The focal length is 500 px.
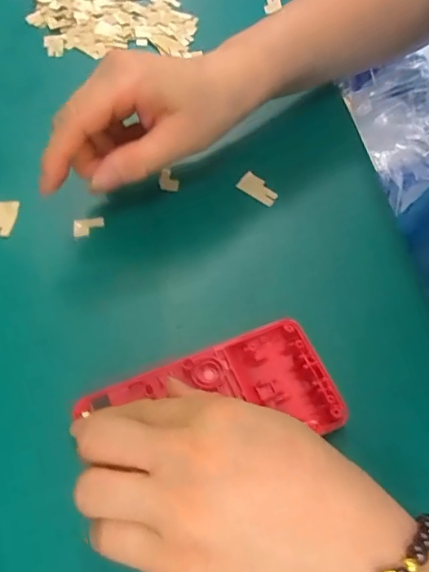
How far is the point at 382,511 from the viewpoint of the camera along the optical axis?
173mm

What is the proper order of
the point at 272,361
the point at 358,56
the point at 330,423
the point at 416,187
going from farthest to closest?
the point at 416,187
the point at 358,56
the point at 272,361
the point at 330,423

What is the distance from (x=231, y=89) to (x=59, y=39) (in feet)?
0.68

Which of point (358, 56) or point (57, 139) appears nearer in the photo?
point (57, 139)

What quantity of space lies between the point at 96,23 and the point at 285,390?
345mm

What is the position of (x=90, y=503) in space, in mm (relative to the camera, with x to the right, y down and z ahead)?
(-45, 78, 177)

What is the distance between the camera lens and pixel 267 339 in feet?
0.85

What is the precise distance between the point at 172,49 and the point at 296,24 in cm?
13.5

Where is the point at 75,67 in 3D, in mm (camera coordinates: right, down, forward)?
(-110, -172, 399)

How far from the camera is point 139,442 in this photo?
18.3cm

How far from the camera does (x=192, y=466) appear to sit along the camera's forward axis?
17.4 cm

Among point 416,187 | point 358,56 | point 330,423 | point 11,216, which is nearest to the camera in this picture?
point 330,423

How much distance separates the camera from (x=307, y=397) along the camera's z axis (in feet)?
0.80

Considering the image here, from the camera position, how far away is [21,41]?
414 millimetres

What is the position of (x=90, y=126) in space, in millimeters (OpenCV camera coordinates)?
(-63, -81, 257)

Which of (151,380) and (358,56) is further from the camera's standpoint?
(358,56)

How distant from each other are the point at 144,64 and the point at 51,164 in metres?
0.07

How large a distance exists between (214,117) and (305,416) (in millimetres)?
170

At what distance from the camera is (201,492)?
0.17 meters

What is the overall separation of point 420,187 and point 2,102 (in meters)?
0.42

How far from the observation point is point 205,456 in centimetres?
17.6

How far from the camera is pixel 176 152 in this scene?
27.8 centimetres
